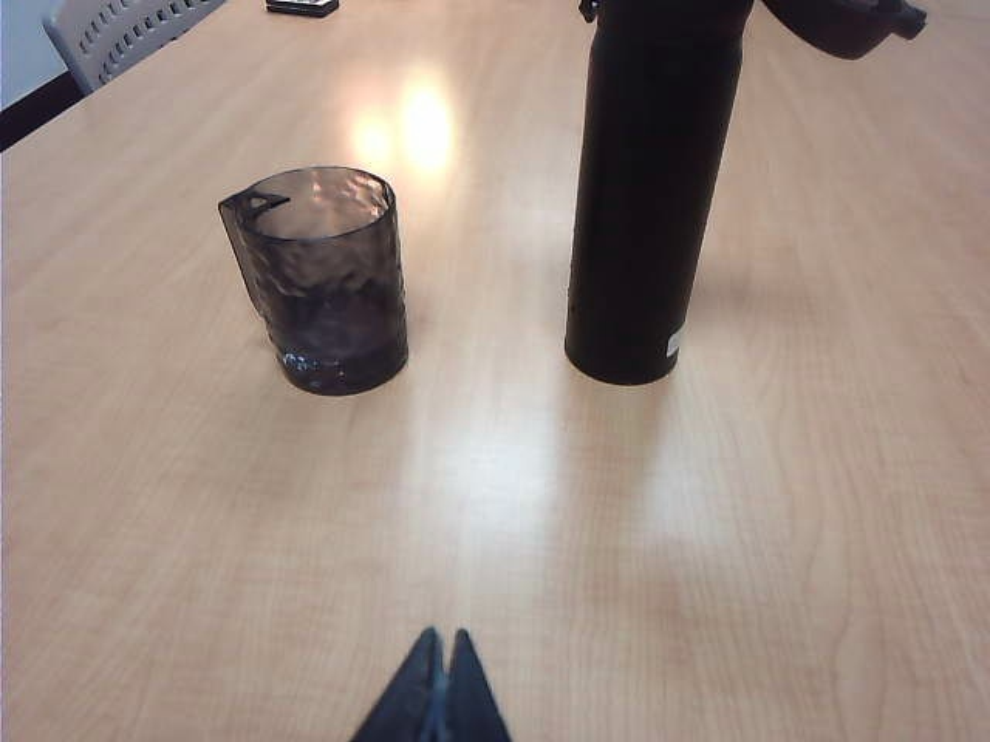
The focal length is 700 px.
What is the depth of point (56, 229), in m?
0.509
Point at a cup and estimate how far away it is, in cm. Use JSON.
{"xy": [327, 280], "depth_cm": 32.6}
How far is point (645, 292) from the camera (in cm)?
34.1
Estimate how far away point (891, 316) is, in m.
0.427
